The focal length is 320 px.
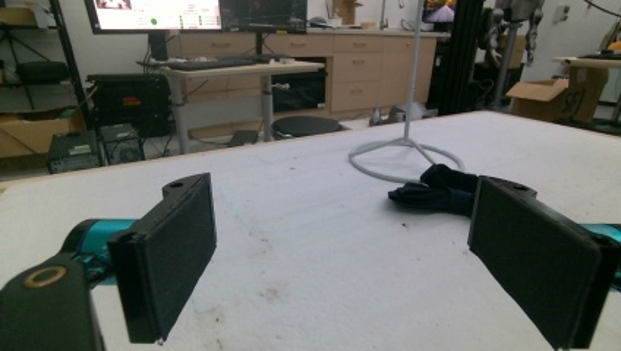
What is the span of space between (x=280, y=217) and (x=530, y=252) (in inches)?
8.47

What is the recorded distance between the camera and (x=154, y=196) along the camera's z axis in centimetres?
30.2

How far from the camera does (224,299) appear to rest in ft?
0.612

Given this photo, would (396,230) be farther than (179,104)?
No

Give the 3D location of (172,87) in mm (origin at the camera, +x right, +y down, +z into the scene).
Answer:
(-737, -471, 1683)

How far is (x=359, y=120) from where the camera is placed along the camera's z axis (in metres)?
3.152

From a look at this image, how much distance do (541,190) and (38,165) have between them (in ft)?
8.298

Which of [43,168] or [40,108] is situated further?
[40,108]

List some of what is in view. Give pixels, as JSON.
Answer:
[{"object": "bow tie", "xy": [438, 192]}]

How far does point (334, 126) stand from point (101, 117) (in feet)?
6.569

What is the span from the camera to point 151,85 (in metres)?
2.451

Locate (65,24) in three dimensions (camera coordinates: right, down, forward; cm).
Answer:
(-167.6, -103.5, 215.3)

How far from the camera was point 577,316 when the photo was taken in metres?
0.061

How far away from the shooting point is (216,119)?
6.290 feet

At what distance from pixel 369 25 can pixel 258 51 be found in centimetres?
164.2

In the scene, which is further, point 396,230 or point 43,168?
point 43,168

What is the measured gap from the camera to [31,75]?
7.179ft

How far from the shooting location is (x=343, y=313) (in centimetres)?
17.9
